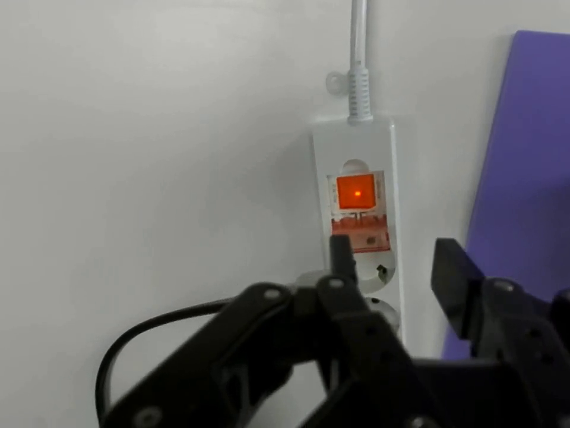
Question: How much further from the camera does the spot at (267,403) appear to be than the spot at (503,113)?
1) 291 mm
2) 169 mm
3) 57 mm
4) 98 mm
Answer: 4

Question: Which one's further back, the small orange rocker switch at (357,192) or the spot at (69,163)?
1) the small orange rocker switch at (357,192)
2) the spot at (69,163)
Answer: 2

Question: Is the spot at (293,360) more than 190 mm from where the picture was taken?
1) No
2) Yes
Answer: 1

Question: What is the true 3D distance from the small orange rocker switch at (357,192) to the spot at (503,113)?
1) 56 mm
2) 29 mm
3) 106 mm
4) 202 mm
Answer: 3

